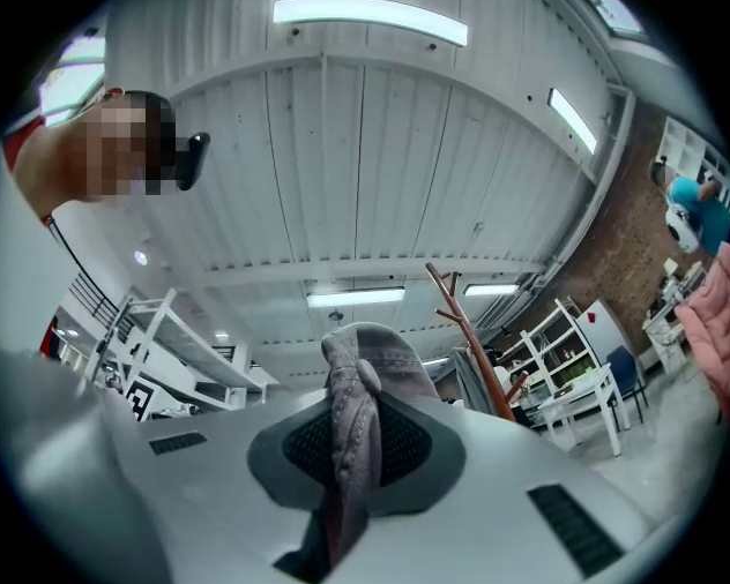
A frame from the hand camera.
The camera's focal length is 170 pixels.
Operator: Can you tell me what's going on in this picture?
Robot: A fisheye view from a gripper holding a greyish cap in a bright workshop-like room, with white furniture around and people at the sides.
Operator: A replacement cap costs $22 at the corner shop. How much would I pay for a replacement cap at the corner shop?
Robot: $22
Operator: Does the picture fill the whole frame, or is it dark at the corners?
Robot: Dark at the corners
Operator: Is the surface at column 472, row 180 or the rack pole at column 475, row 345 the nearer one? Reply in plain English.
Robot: It looks like the rack pole at column 475, row 345 is nearer.
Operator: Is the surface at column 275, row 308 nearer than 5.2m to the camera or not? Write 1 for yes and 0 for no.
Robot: 1
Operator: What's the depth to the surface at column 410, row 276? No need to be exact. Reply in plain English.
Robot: Somewhere near 2.5m.
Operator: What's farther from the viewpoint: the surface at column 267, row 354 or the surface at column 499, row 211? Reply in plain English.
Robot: The more distant is the surface at column 267, row 354.
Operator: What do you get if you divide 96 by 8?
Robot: Dividing 96 by 8 gives 12.
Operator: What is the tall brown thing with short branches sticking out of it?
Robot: It looks like a wooden coat stand.
